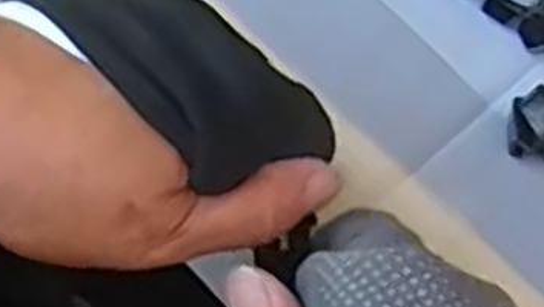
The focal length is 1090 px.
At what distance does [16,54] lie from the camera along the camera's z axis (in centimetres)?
27.0

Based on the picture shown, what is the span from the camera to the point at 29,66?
0.269 metres

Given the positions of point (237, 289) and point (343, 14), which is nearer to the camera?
point (237, 289)

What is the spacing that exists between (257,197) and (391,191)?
9.8cm

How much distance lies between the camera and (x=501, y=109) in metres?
0.392

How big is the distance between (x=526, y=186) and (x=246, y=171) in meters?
0.135

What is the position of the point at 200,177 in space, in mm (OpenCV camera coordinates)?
(-18, 6, 279)

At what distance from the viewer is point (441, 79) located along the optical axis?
15.47 inches

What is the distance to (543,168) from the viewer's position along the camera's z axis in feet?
1.262

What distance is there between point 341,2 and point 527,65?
70 mm

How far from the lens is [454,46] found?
399 mm

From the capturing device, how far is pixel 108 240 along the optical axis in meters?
0.276

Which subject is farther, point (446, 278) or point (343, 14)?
point (343, 14)

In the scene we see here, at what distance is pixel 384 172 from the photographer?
37.8 cm

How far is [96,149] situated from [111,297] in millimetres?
272

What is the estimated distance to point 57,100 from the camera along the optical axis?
266 millimetres

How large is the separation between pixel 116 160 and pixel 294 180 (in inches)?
2.09

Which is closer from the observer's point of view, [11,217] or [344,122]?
[11,217]

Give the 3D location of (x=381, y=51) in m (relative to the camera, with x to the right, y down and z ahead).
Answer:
(0.039, -0.037, 0.394)

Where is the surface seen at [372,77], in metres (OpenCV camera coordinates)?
(0.036, -0.027, 0.390)

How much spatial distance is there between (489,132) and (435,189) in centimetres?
3.0
